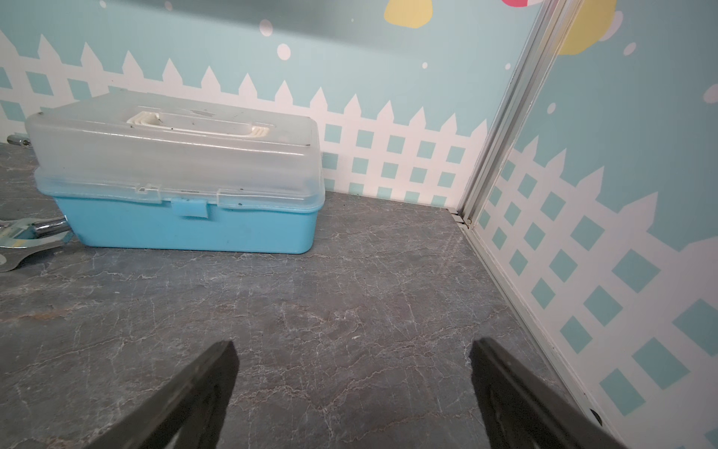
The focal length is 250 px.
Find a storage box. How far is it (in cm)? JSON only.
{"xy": [158, 172], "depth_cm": 25.0}
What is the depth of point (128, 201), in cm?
25.7
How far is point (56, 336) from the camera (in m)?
0.20
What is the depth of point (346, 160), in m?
0.51
